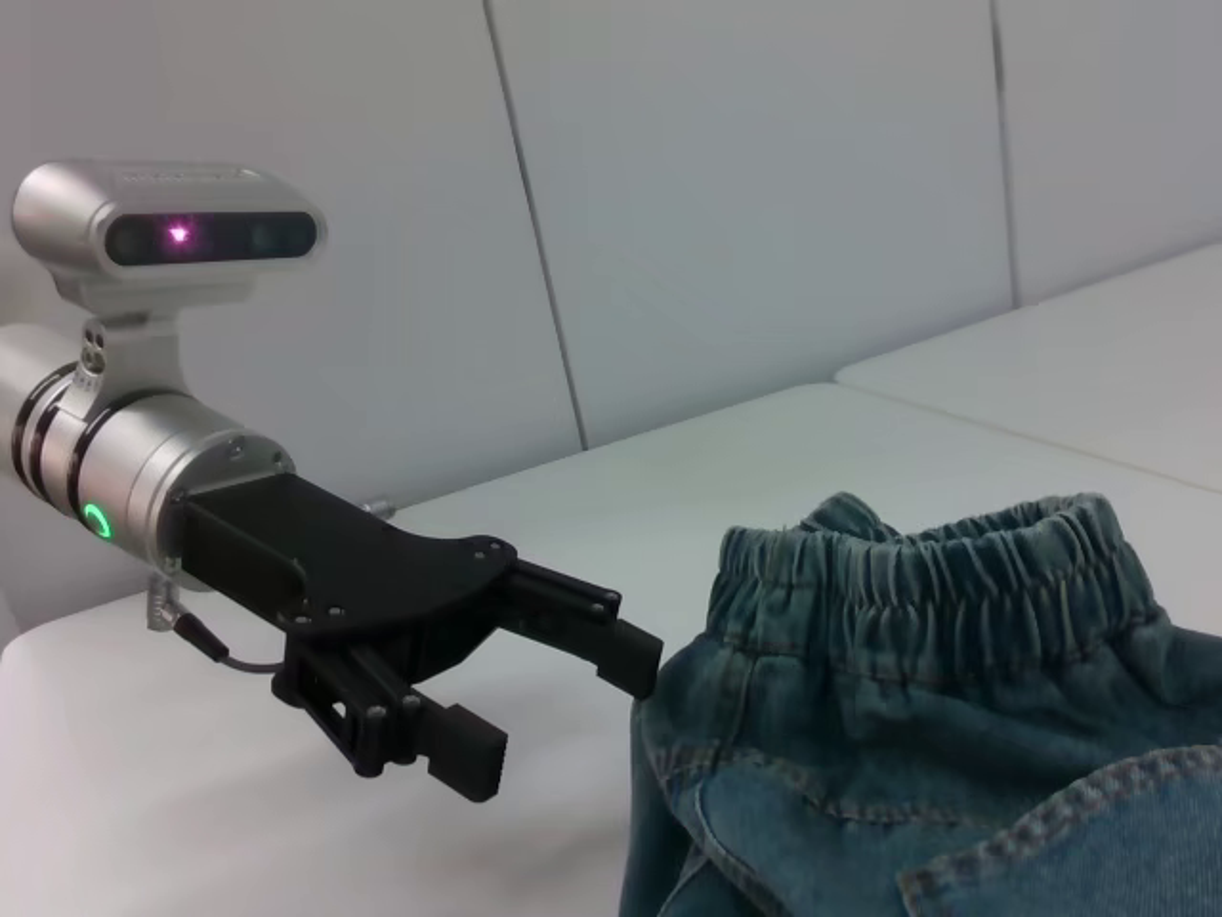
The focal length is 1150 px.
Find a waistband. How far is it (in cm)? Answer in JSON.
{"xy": [1020, 587], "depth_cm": 35.0}
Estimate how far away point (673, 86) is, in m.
0.80
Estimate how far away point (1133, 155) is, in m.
0.96
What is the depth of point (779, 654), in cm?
37.0
